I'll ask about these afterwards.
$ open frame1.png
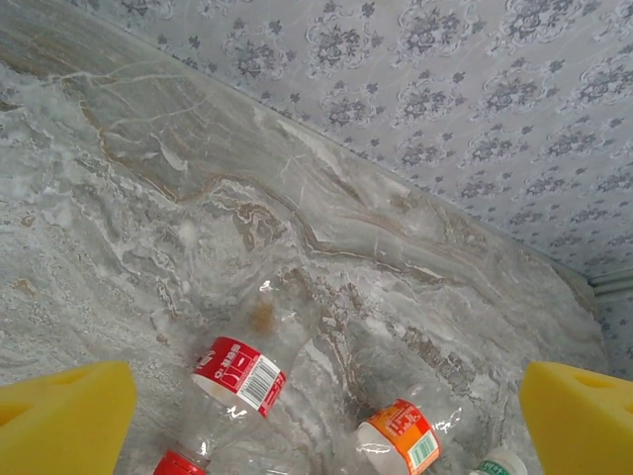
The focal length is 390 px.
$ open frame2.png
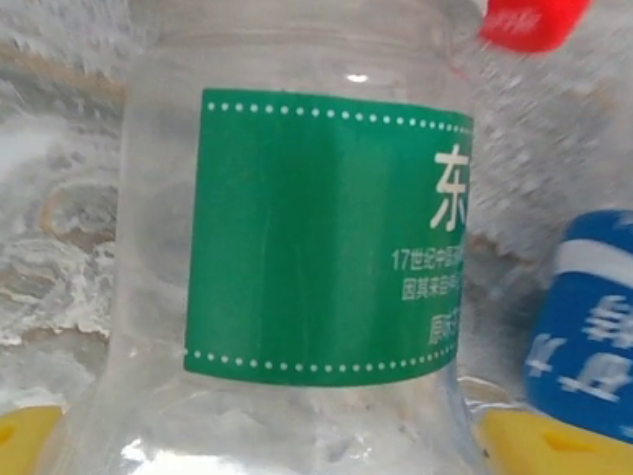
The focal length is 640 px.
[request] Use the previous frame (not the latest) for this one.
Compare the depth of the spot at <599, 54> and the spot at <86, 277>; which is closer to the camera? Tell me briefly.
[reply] The spot at <86, 277>, by the look of it.
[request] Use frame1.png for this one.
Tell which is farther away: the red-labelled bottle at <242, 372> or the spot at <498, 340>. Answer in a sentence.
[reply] The spot at <498, 340> is more distant.
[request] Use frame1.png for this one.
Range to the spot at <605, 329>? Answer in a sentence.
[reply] I'd estimate 0.750 meters.
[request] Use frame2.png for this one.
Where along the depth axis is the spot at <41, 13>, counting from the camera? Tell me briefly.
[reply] Around 0.139 meters.
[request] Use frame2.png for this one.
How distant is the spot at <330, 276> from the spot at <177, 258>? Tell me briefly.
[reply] About 0.020 meters.
